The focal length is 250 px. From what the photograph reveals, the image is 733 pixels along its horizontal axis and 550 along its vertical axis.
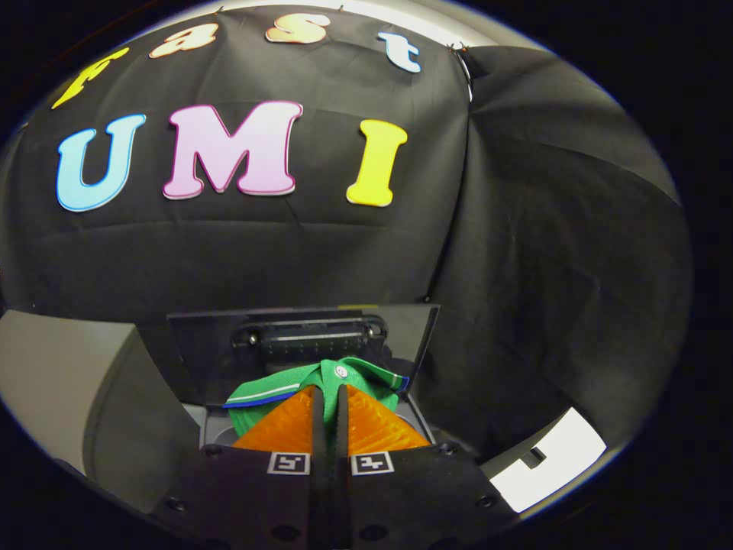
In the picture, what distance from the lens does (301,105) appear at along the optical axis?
1.594 ft

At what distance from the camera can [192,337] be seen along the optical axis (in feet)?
0.848

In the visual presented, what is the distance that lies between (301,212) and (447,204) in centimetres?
52.2

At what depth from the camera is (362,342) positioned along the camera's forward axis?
319 millimetres

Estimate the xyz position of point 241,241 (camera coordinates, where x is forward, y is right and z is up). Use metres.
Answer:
(0.608, -0.339, 0.107)

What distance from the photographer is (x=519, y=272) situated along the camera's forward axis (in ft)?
2.167

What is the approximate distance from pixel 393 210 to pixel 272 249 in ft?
1.307

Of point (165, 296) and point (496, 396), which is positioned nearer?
point (165, 296)

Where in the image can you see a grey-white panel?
(60,375)

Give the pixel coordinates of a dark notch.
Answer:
[537,457]

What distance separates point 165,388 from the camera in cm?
19.9

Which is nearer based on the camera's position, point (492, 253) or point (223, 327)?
point (223, 327)

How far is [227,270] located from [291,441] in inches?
26.21

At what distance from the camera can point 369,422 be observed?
0.308 ft

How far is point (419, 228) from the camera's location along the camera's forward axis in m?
0.831

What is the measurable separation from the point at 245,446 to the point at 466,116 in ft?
3.502

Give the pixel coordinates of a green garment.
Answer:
(267,393)

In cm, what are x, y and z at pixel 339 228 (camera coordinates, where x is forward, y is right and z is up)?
(71.6, -7.8, 15.7)

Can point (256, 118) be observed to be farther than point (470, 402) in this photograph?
No

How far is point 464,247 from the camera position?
0.842 meters
